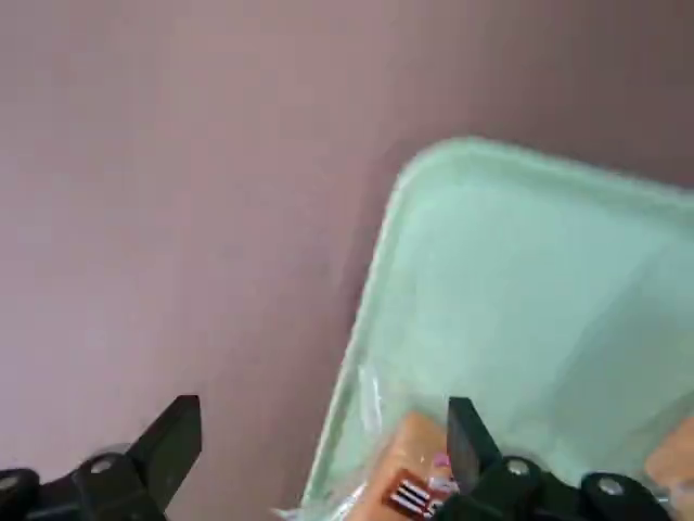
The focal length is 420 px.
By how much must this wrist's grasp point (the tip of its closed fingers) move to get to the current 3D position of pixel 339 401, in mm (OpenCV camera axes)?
(3, 25, 82)

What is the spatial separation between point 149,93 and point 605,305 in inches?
10.60

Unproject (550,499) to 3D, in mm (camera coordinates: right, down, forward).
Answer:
(44, 51, 91)

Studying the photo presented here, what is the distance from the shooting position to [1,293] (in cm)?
28.7

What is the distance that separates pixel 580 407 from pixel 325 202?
168mm

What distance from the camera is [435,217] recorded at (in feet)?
0.700

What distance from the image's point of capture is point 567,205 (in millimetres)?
198

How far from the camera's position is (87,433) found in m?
0.289

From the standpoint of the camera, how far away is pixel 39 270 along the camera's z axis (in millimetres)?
277

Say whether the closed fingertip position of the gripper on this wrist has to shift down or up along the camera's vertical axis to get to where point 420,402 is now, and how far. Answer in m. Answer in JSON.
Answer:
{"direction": "down", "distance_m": 0.024}

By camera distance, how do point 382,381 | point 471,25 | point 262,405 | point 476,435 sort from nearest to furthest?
1. point 476,435
2. point 471,25
3. point 382,381
4. point 262,405

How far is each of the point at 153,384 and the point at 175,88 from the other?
0.598 feet

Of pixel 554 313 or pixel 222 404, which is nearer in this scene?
pixel 554 313

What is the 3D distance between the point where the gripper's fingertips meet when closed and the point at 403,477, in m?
0.093

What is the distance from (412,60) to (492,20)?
0.040 m

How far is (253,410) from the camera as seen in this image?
10.09 inches

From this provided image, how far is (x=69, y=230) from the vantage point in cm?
26.7

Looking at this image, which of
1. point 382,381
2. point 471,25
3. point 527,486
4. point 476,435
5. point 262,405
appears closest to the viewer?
point 527,486

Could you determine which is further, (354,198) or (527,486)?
(354,198)

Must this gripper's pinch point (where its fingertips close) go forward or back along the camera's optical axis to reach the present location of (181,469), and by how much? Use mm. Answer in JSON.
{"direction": "back", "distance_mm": 30}

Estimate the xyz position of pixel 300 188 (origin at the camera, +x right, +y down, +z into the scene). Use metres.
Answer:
(-0.026, -0.042, 0.229)

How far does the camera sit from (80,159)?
257mm

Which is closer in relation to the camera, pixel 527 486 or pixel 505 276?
pixel 527 486

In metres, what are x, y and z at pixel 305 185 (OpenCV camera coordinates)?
(-0.024, -0.044, 0.228)

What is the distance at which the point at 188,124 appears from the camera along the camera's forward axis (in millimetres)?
237

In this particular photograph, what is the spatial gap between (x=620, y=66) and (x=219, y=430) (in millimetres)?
291

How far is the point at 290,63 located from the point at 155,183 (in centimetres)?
10.5
